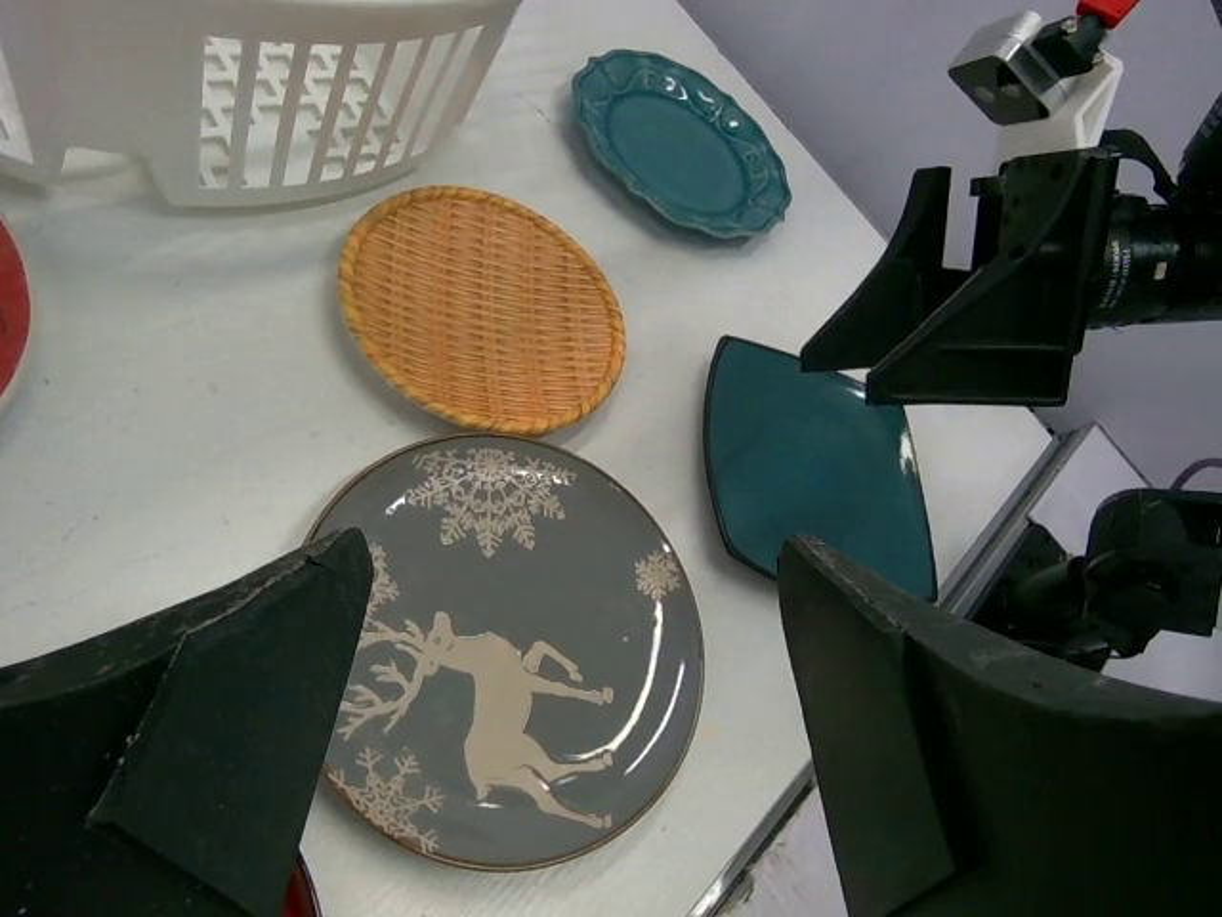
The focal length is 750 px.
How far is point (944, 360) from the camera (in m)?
0.32
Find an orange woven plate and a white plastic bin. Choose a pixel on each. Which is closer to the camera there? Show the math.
Orange woven plate: pixel (478, 306), depth ≈ 46.4 cm
White plastic bin: pixel (256, 104), depth ≈ 35.5 cm
Depths: 35.5 < 46.4
Closer: white plastic bin
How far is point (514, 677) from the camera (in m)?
0.38
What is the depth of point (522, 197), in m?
0.53
